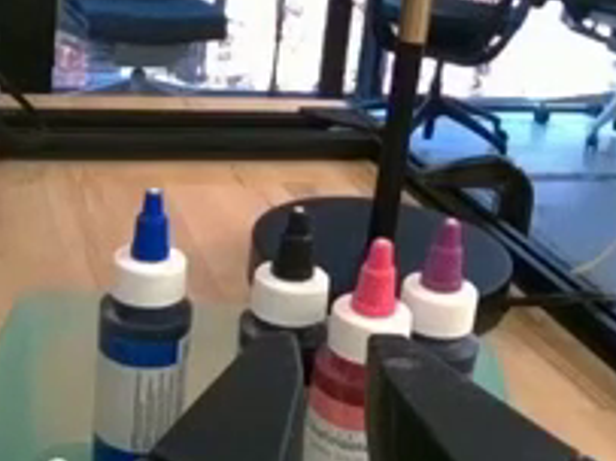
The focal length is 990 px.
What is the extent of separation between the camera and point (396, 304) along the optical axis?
332mm

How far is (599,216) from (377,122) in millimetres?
2474

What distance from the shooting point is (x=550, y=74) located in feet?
13.046

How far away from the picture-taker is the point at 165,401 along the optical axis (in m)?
0.366

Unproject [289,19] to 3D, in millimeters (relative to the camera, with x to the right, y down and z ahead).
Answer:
(-69, -752, 3507)

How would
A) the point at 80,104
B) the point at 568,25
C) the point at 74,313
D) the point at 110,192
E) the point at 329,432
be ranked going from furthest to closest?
the point at 568,25 → the point at 80,104 → the point at 110,192 → the point at 74,313 → the point at 329,432

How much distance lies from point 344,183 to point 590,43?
11.391 feet

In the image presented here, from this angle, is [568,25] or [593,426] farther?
[568,25]

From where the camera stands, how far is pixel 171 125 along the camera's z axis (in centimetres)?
81.1

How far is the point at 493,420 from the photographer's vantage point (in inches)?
3.28

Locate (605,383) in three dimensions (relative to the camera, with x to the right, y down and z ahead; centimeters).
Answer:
(14.9, 7.7, 51.1)

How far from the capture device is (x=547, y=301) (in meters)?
0.561

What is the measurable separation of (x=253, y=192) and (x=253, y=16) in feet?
9.447

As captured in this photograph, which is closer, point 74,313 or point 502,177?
point 74,313

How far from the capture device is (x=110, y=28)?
3.274 meters

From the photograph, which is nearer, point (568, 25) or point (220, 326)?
point (220, 326)

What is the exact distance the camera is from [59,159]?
73.1 cm

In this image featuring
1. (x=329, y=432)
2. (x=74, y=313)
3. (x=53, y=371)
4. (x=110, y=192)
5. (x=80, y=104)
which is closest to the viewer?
(x=329, y=432)

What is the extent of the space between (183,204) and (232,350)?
19.7cm

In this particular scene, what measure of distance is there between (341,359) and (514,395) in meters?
0.185

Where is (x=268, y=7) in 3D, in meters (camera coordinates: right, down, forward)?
(-0.145, -0.796, 3.503)

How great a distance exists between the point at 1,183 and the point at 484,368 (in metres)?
0.360

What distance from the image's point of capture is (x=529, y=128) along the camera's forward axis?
401.7cm
